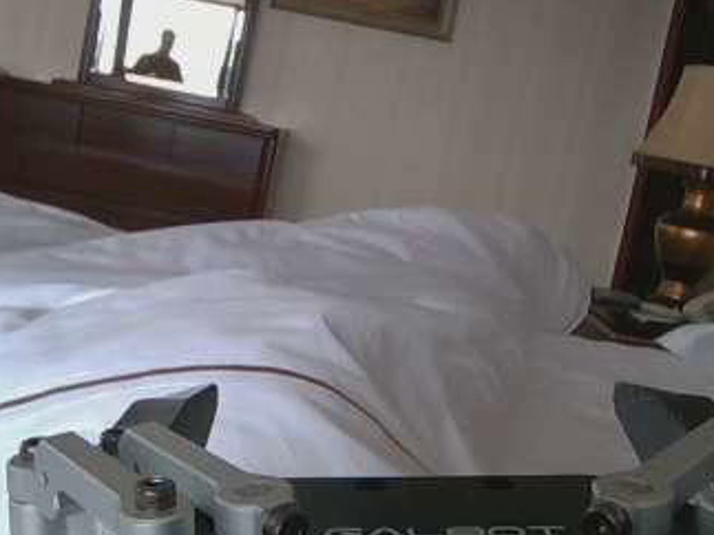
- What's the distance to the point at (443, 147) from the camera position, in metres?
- Depth: 3.810 m.
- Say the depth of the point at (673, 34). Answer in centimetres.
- It's 364.0 cm away.
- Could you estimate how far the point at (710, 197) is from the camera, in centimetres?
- The point at (710, 197) sits about 255.3 cm away.
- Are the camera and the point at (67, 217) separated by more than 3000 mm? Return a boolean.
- False
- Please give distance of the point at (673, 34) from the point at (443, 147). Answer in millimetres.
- The distance is about 1094 mm.
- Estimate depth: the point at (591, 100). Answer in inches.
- The point at (591, 100) sits about 148.9 in away.
